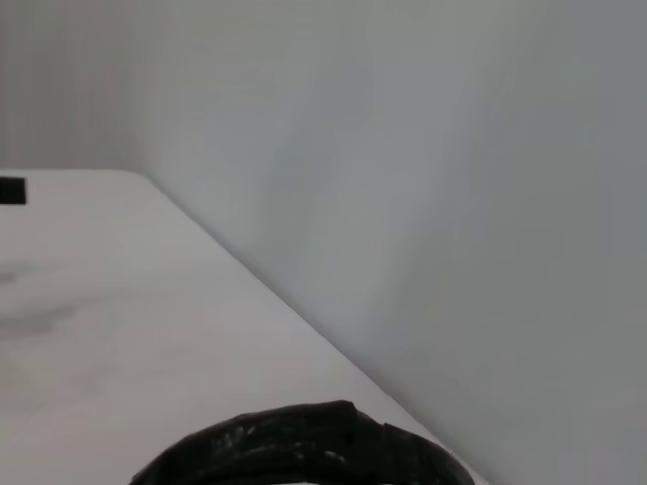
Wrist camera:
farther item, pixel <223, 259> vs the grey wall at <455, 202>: pixel <223, 259>
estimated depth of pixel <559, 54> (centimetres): 37.2
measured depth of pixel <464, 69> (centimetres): 41.9
